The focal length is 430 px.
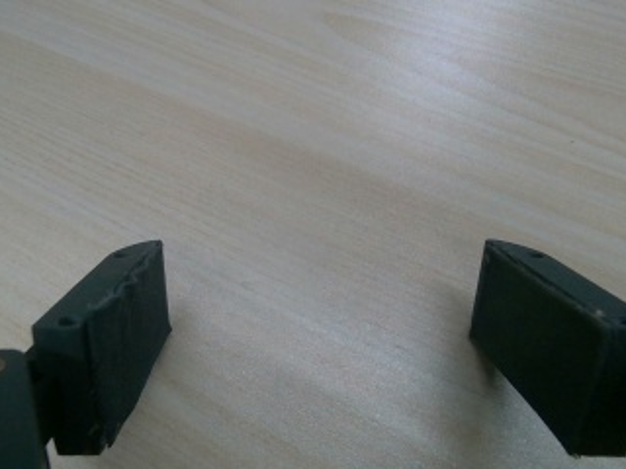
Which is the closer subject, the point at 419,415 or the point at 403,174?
the point at 419,415

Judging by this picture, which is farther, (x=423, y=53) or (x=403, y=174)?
(x=423, y=53)

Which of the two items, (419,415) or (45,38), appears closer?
(419,415)

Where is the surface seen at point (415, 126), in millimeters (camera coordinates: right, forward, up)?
(33, 142, 35)

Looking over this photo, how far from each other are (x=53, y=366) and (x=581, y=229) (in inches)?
5.29

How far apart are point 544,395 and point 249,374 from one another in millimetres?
61

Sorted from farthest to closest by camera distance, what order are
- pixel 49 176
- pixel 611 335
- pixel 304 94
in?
pixel 304 94
pixel 49 176
pixel 611 335

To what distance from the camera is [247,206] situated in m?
0.123

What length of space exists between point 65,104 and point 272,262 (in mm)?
92

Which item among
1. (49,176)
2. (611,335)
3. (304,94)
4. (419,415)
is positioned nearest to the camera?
(611,335)

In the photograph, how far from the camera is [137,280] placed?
0.072 metres

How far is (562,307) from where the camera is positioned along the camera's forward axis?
0.070 metres

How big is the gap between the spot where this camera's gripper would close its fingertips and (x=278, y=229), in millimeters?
15

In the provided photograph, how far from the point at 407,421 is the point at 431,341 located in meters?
0.020

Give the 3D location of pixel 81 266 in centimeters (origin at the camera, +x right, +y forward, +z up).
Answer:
(-6.3, 11.0, -0.9)

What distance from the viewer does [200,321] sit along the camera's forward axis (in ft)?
0.348

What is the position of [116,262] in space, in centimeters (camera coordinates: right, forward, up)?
(-3.6, 7.5, -0.5)

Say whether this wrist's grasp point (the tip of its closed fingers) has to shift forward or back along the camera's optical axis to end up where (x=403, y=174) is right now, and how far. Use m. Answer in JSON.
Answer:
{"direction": "forward", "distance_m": 0.019}

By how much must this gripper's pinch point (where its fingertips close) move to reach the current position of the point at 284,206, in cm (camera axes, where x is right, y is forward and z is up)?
(-0.9, 1.1, 1.5)

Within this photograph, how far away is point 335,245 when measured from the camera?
0.390 ft

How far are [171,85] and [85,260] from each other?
69 millimetres

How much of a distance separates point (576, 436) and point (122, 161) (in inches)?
5.04

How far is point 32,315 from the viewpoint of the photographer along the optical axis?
0.103 m

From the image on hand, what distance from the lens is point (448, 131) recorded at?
0.141m

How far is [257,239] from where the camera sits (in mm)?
118

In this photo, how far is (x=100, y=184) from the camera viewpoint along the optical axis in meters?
0.123

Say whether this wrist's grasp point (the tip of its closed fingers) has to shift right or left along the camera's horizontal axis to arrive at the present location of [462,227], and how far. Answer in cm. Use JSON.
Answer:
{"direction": "right", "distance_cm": 4.2}
